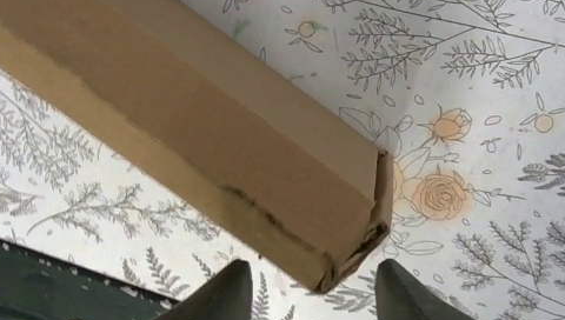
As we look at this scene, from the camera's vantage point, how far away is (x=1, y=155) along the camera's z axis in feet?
1.070

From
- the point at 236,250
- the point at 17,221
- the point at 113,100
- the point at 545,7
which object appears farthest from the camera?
the point at 17,221

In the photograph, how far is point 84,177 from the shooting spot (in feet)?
1.040

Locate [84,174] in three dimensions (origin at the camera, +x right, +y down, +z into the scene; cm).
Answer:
(-12.0, 1.0, 31.7)

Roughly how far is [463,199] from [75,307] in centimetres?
25.5

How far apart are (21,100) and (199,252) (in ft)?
0.455

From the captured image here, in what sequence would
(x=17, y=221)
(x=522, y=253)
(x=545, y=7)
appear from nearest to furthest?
1. (x=545, y=7)
2. (x=522, y=253)
3. (x=17, y=221)

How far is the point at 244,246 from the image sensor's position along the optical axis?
303mm

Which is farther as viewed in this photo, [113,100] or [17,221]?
[17,221]

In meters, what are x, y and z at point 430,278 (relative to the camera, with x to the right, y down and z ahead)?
(0.085, 0.068, 0.283)

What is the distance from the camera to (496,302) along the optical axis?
0.278 metres

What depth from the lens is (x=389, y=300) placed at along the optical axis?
0.412 feet

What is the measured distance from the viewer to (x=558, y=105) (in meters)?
0.253

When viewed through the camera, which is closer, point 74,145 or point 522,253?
point 522,253

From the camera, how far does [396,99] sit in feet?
0.886

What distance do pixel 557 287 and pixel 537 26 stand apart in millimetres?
141

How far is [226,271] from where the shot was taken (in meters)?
0.130

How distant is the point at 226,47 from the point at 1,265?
21.7 centimetres

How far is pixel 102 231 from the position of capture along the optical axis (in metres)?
0.321

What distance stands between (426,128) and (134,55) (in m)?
0.161

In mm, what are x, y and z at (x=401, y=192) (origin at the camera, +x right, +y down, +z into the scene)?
(66, 18, 278)

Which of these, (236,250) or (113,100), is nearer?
(113,100)

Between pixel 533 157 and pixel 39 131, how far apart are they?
284 mm
